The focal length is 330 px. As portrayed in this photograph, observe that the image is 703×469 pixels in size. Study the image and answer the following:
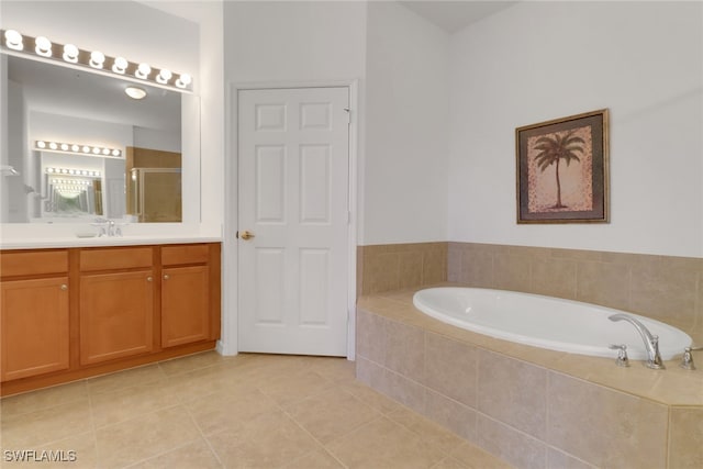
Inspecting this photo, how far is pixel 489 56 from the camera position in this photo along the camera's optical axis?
2627mm

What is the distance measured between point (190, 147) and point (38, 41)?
1.11 metres

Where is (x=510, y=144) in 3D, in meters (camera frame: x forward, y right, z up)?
(2.52, 1.21, 0.69)

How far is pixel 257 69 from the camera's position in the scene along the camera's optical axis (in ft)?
7.91

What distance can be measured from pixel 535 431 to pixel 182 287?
88.1 inches

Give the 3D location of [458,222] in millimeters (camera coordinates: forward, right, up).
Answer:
(2877, 929, 105)

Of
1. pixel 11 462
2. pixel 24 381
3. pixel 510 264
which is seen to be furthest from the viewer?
pixel 510 264

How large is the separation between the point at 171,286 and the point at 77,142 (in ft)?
4.17

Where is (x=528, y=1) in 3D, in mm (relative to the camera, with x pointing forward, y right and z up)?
(2381, 1273, 1672)

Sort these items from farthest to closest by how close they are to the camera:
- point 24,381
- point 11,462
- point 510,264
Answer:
point 510,264 → point 24,381 → point 11,462

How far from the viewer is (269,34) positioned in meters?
2.39

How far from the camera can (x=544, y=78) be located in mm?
2303

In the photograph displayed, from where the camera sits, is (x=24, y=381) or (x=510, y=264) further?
(x=510, y=264)

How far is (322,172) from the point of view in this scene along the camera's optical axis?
2.43 metres

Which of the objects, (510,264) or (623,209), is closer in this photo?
(623,209)

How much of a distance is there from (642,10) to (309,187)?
222 centimetres

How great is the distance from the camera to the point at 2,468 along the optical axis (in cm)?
132

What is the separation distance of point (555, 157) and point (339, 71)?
1601mm

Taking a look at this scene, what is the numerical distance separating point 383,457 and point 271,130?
213cm

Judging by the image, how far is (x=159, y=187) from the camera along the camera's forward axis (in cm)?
275

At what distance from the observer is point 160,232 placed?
108 inches

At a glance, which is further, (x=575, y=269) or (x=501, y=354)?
(x=575, y=269)

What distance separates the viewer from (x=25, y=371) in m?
1.84
